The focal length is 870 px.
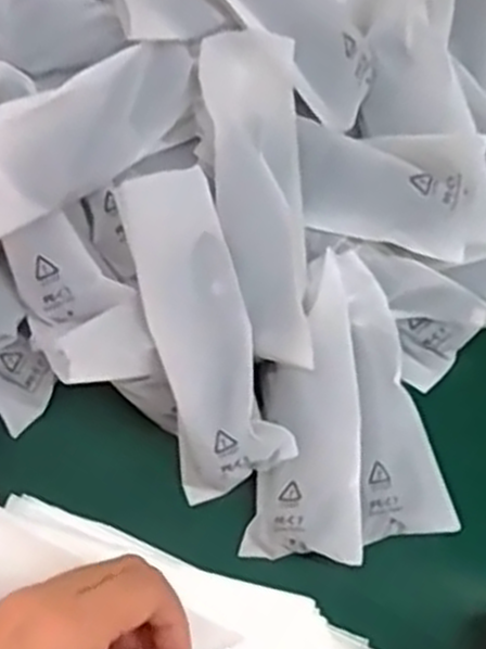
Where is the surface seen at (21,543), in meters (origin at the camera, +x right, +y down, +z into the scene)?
(-0.107, 0.104, 0.402)

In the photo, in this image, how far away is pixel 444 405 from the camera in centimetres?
71.9

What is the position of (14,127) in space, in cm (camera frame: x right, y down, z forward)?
(-9.7, -8.2, 37.7)

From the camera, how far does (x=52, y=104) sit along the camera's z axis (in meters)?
0.393

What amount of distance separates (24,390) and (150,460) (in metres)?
0.073

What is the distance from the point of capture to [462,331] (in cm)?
45.8

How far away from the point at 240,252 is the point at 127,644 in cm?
19.0

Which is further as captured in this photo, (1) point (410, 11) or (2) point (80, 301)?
(1) point (410, 11)

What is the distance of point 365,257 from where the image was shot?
462 mm

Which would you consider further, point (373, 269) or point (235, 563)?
point (373, 269)

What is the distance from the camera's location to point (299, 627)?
1.258ft

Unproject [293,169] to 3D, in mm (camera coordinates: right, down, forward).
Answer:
(24, -73, 440)

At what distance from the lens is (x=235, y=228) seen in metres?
0.426

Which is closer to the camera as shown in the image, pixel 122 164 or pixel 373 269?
pixel 122 164

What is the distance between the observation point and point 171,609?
348mm

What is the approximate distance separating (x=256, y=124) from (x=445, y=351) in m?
0.151

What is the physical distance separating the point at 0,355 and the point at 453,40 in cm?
30.0

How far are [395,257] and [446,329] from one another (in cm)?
4.5

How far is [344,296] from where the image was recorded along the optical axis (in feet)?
1.468

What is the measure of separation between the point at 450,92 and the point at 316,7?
86 millimetres

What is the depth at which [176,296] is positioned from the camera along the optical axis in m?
0.404
